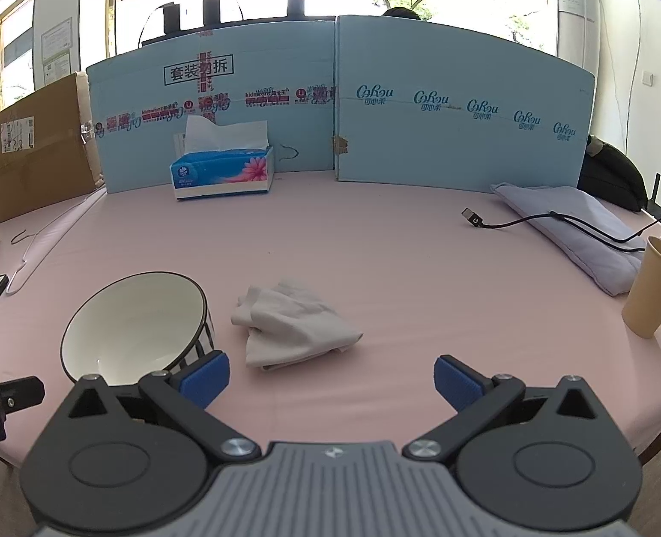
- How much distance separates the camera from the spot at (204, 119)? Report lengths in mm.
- That's 468mm.
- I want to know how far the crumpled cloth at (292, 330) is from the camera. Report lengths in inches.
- It's 8.3in away.
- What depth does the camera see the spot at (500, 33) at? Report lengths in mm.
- It's 2211mm away.
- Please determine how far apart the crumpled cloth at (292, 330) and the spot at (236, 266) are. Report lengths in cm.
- Best guess: 13.8cm.
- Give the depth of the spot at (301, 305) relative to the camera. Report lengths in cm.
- It's 24.1cm away.
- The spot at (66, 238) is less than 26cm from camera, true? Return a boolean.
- False
